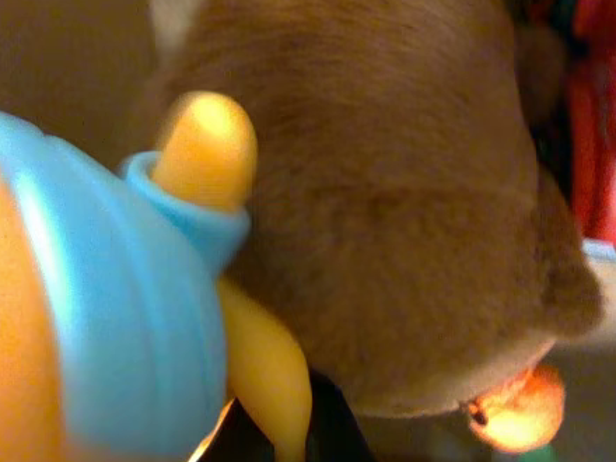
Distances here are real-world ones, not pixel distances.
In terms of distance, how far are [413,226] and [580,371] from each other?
0.098 metres

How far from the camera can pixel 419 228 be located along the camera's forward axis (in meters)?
0.090

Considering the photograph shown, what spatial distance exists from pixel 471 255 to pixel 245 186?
0.153 feet

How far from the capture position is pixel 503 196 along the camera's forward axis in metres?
0.094

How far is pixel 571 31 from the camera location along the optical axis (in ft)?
0.313

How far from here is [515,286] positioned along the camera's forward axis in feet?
0.309

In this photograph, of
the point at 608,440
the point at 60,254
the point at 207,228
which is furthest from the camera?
the point at 608,440

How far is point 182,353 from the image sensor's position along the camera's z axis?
0.218 ft

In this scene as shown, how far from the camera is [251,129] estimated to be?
9.1 cm

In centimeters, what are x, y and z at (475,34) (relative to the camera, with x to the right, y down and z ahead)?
(3.5, -4.1, 9.7)

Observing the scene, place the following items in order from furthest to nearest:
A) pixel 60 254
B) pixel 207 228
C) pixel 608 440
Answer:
pixel 608 440 > pixel 207 228 > pixel 60 254

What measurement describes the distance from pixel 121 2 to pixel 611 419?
0.700 ft

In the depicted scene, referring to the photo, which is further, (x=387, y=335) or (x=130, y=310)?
(x=387, y=335)

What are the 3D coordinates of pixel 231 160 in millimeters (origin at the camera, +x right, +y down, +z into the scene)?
(-15, -13, 86)

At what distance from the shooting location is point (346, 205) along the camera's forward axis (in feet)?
0.297

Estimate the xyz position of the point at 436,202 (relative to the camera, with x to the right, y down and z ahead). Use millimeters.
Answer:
(25, -6, 91)

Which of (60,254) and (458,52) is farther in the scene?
(458,52)

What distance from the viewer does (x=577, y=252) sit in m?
0.096

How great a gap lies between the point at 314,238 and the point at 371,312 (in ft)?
0.060

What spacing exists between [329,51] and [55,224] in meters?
0.063

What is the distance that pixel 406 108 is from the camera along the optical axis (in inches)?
3.67

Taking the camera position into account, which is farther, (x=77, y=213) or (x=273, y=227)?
(x=273, y=227)
